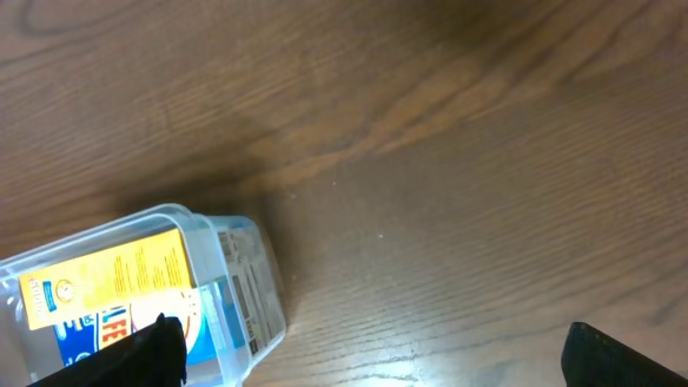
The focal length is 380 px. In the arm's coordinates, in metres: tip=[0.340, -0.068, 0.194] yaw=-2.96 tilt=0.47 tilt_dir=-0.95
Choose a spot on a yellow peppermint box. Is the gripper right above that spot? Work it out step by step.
Yellow peppermint box: pixel (96, 282)
Spot straight below the gripper: (431, 254)
Error right in the picture ≈ -0.217 m
Error up in the picture ≈ -0.015 m
Picture right, in the arm's axes = (cos(yaw), sin(yaw)) = (cos(-2.96), sin(-2.96)) = (-0.984, -0.181)
Picture up, in the arm's axes = (-sin(yaw), cos(yaw)) = (0.181, -0.984)
Move = error right × picture right + error up × picture up = -0.217 × (-0.984, -0.181) + (-0.015) × (0.181, -0.984) = (0.211, 0.054) m
Target = tip + move = (0.340, -0.068) + (0.211, 0.054) = (0.551, -0.014) m
Length of the move = √(0.211² + 0.054²) = 0.218 m
Lined up (within 0.02 m)? 0.218 ≥ 0.02, so no
